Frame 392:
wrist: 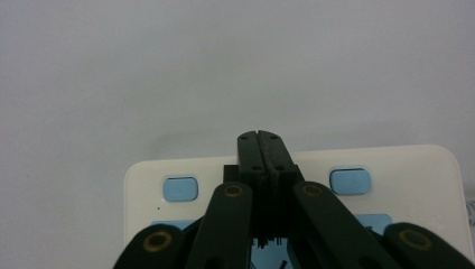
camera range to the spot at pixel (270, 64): 168 millimetres
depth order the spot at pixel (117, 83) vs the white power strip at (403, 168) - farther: the spot at pixel (117, 83)
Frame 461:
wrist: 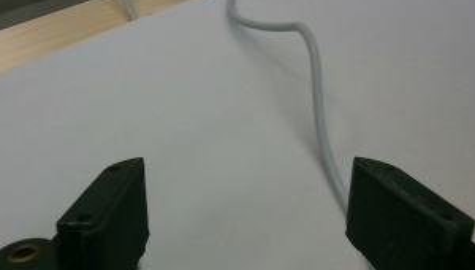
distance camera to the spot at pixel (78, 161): 245 millimetres
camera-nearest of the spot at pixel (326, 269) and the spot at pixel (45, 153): the spot at pixel (326, 269)
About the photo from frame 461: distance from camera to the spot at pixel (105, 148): 254 millimetres
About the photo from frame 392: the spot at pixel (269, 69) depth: 167 millimetres
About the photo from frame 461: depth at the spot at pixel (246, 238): 218 millimetres
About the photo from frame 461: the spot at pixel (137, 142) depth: 260 millimetres
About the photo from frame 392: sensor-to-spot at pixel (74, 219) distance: 165 millimetres
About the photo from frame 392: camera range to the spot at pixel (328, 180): 118 millimetres
